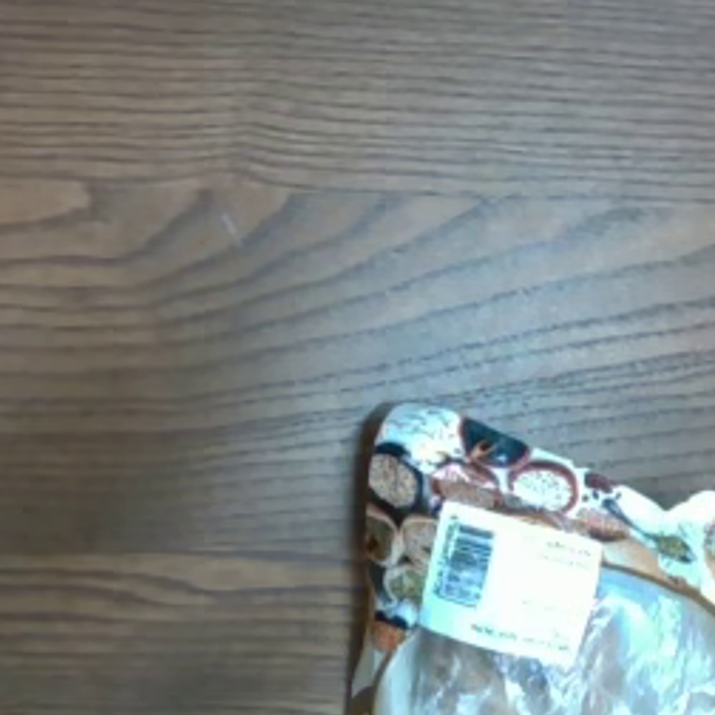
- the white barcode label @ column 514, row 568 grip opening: 0.05 m
